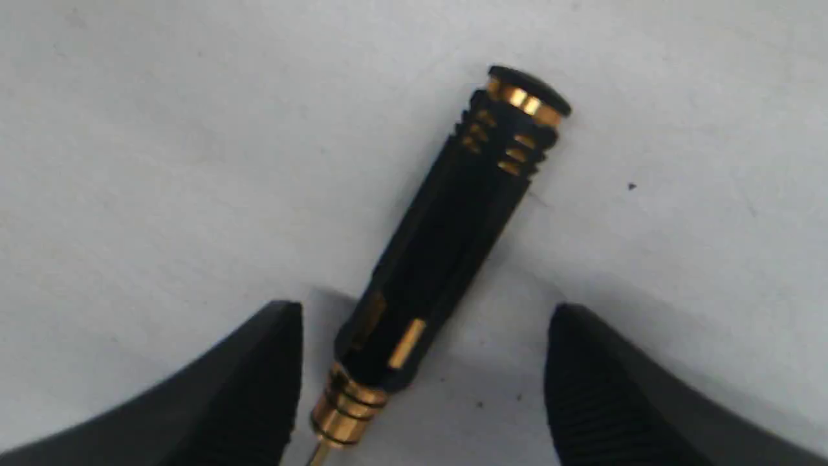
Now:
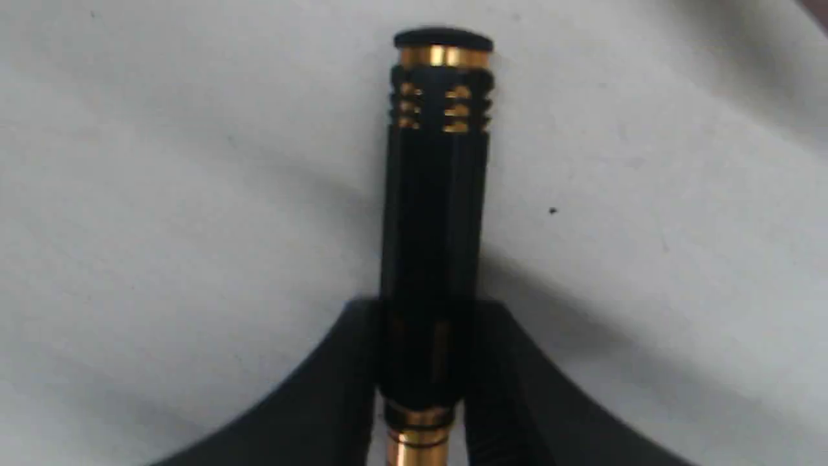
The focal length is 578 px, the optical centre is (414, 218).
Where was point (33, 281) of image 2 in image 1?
[176, 294]
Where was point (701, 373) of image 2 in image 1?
[805, 336]
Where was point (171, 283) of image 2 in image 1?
[290, 286]
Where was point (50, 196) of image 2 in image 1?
[187, 219]
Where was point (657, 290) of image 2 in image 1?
[748, 255]
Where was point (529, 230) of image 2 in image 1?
[611, 208]
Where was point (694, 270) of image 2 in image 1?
[784, 231]
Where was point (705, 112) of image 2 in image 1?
[772, 77]
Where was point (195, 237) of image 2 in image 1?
[308, 243]
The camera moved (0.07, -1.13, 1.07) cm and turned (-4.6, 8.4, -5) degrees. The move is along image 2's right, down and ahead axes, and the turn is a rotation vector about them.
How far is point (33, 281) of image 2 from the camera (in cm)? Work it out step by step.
In image 1: (176, 294)
Lens distortion: small
Corrected for the turn = (176, 294) rotated by (4.6, -8.4, 5) degrees = (67, 225)
Parallax in y = 225 - 281 = -56 px
Pixels from centre = 225 - 218 = 7 px
Depth = (focal length * move down - pixels from centre * move ahead) / parallax = (578 * (-1.13) - 7 * 1.07) / (-56) = (-653.14 - 7.49) / (-56) = -660.63 / (-56) = 11.8 cm
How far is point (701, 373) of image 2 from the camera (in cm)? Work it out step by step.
In image 1: (805, 336)
Lens distortion: small
Corrected for the turn = (805, 336) rotated by (4.6, -8.4, 5) degrees = (679, 308)
Parallax in y = 308 - 373 = -65 px
Pixels from centre = 308 - 218 = 90 px
Depth = (focal length * move down - pixels from centre * move ahead) / parallax = (578 * (-1.13) - 90 * 1.07) / (-65) = (-653.14 - 96.3) / (-65) = -749.44 / (-65) = 11.5 cm
